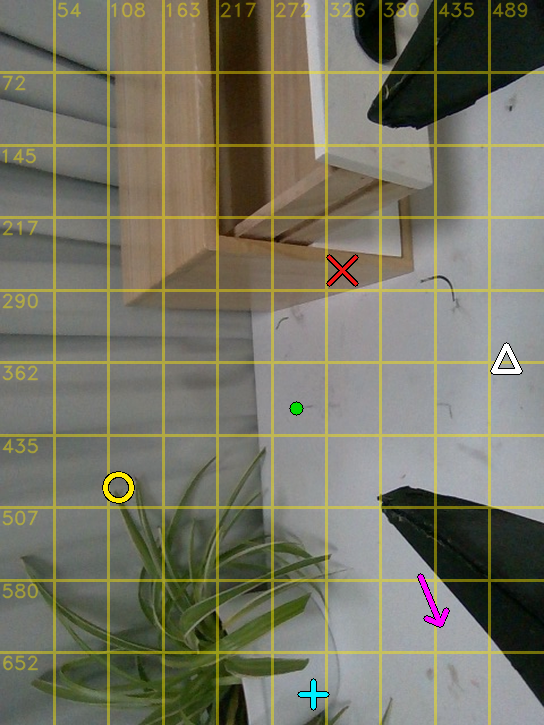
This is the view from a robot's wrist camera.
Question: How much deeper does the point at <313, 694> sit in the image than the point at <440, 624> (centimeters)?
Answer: Roughly 10.0 centimetres.

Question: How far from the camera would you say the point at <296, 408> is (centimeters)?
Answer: Roughly 59.3 centimetres.

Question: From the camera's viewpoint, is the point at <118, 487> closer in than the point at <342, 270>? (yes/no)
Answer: No.

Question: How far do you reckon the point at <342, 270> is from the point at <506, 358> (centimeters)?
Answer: Roughly 14.9 centimetres.

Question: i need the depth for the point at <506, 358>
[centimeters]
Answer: Roughly 34.3 centimetres.

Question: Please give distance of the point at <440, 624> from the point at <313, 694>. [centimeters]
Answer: Roughly 20.0 centimetres.

